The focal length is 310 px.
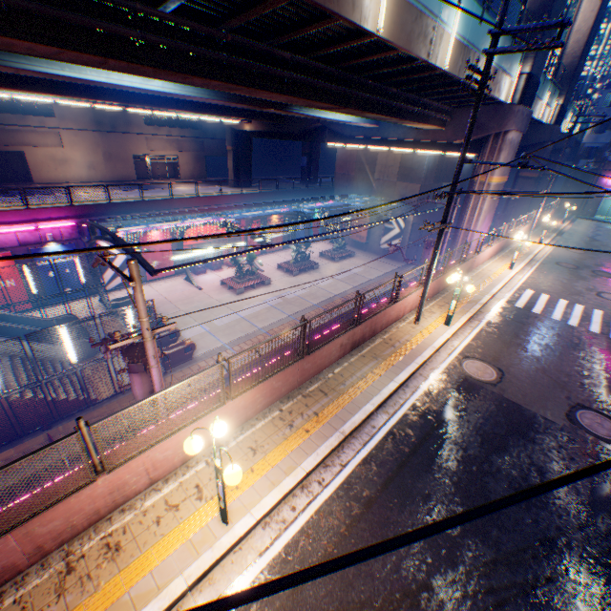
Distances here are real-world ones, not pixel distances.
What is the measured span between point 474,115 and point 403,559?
1147cm

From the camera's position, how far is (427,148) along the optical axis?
79.2ft

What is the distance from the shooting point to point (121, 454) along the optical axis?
566cm

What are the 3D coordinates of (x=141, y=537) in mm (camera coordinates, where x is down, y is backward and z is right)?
(4097, -5406, -2897)

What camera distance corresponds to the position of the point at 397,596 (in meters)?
5.09

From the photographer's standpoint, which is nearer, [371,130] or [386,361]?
[386,361]

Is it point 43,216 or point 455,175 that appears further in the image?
point 43,216

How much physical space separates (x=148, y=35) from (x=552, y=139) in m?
36.0

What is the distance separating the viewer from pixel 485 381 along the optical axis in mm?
10102

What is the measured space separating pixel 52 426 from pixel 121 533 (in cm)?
1225

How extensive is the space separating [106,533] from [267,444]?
129 inches

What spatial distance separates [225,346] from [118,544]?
50.6ft

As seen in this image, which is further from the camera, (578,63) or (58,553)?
(578,63)

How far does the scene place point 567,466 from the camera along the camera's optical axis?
7.49 metres

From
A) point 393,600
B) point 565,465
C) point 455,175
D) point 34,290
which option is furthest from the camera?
point 34,290

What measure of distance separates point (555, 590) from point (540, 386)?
631 centimetres

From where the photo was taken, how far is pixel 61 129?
35.2 m

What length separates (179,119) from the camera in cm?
4425

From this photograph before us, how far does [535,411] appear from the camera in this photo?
356 inches

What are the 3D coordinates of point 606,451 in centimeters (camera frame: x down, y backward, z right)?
(380, -797, 786)

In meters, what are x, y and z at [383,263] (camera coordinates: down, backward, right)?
(-5.04, -37.09, 9.45)

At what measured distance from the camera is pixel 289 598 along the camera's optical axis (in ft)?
16.3

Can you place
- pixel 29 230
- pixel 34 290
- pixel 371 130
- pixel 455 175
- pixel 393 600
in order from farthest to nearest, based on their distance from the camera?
pixel 371 130 → pixel 29 230 → pixel 34 290 → pixel 455 175 → pixel 393 600
